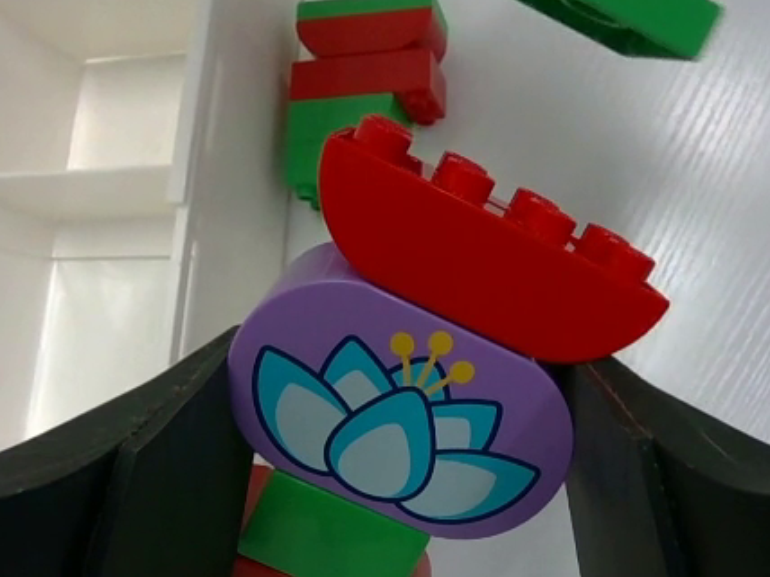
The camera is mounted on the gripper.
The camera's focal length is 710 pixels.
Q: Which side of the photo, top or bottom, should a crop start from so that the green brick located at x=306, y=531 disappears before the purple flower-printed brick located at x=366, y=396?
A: Bottom
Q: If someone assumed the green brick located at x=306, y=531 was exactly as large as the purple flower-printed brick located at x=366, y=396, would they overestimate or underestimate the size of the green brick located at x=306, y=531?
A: Overestimate
